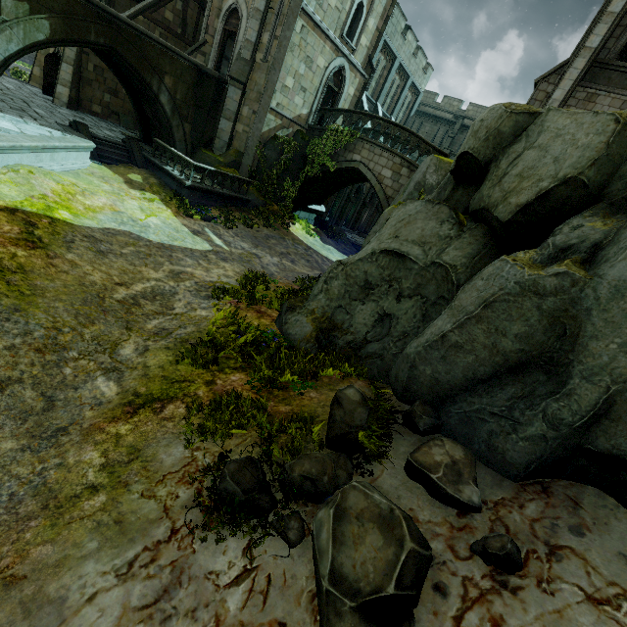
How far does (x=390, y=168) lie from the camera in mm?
17188

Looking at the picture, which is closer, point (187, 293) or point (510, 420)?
point (510, 420)

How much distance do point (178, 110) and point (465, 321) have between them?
18425 mm

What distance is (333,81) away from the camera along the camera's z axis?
19547 millimetres

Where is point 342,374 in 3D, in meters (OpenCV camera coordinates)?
(0.54, 1.14, 5.85)

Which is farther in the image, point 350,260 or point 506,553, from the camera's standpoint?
point 350,260

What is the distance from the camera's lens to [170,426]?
4758 mm

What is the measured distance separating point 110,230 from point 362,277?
27.0 feet

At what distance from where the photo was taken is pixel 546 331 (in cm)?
379

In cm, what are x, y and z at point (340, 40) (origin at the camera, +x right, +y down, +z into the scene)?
(159, -1611, 1852)

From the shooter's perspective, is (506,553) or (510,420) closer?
(506,553)

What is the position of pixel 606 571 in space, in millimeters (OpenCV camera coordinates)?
(2590, 2279, 2768)

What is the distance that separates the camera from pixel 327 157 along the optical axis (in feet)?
61.7

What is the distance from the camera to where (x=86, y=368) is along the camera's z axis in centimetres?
570

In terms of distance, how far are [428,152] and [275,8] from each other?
1120 centimetres

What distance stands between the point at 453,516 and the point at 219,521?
2.45m

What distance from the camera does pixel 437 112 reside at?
114ft

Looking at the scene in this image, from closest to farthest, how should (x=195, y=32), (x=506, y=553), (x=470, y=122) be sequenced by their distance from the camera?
(x=506, y=553)
(x=195, y=32)
(x=470, y=122)

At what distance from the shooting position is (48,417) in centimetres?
474

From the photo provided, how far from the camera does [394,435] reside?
14.7ft

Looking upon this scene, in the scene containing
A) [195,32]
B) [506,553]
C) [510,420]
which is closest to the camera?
[506,553]

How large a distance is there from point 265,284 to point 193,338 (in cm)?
367

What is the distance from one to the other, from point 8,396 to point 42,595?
3107 mm
